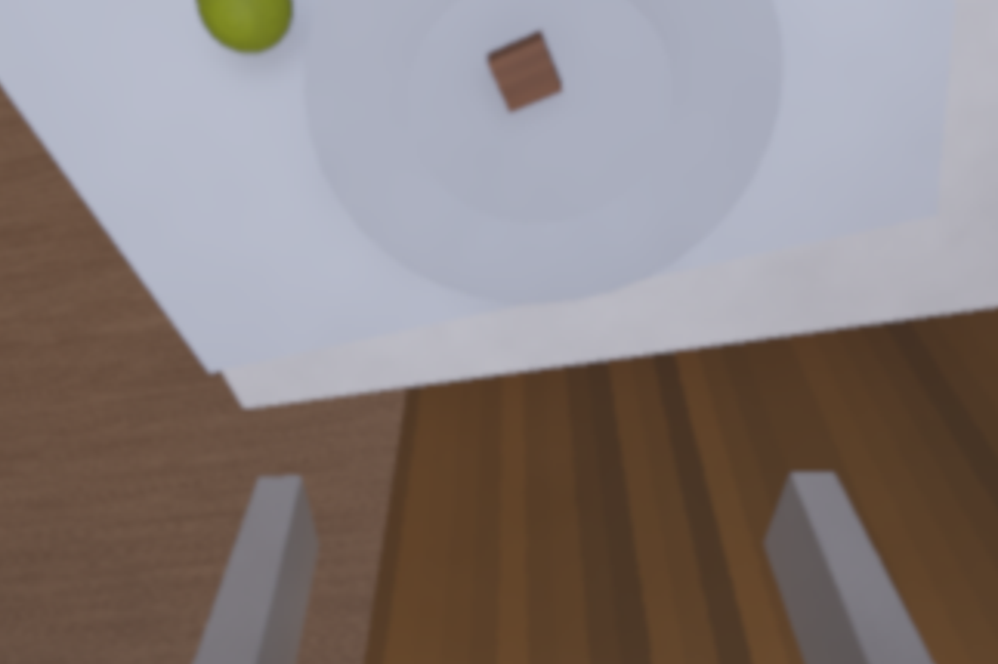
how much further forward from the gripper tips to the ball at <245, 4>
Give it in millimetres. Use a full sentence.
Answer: In the gripper's forward direction, the gap from the tips to the ball at <245, 4> measures 240 mm.
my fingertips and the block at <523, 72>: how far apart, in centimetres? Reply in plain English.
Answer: Straight-line range from the fingertips to the block at <523, 72>: 26 cm.
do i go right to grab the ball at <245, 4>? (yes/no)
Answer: no
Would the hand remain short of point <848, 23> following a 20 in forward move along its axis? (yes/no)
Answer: no
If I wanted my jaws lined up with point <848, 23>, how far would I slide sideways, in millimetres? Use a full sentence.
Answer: For the fingers to line up with point <848, 23>, the hand should shift 162 mm right.
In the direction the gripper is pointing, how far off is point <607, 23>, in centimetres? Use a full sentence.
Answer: Along where the gripper points, the separation between its tips and point <607, 23> is 27 cm.
